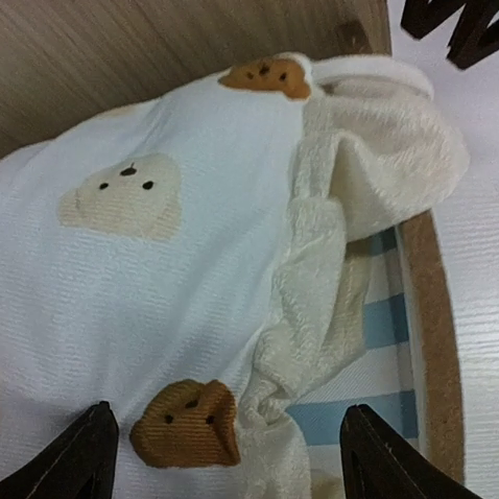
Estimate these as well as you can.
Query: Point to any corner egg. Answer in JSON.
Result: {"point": null}
Query: Can you confirm the jaws are lined up with the bear-print duvet located at <116, 261> to within 3.5 centimeters? Answer in JSON.
Result: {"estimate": false}
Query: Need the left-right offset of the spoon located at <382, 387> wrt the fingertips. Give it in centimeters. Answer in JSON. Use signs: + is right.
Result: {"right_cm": null}
